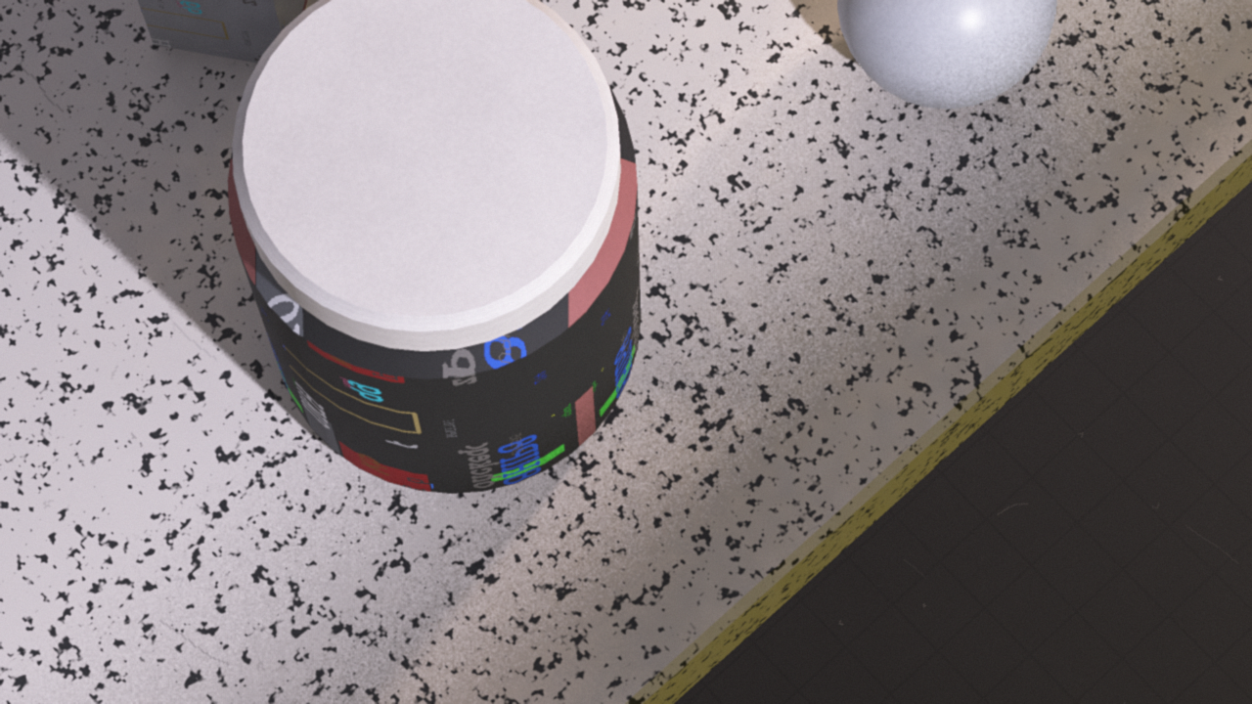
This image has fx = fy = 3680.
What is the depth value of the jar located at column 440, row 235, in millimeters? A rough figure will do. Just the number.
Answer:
620
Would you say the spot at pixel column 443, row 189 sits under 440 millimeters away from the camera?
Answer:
No.
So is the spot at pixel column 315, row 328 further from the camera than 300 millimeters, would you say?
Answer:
Yes.
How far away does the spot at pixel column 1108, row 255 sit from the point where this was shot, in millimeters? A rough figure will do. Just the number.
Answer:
725
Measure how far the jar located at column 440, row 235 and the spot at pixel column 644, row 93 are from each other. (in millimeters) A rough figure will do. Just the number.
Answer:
126
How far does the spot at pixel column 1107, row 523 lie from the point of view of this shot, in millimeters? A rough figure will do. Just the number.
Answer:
1371
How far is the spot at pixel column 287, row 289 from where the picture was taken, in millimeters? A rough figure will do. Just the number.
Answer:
629
